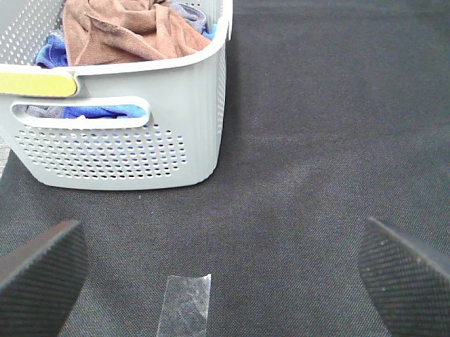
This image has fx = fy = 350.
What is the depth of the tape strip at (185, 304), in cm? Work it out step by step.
Real size: about 4.5 cm
Edge pixels: (163, 303), (209, 307)
Apparent size = sqrt((209 - 163)^2 + (307 - 303)^2) = 46 px
Depth = focal length * real size / apparent size = 350 * 4.5 / 46 = 34.2 cm
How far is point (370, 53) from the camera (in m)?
0.606
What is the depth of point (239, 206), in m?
0.412
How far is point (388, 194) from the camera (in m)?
0.419
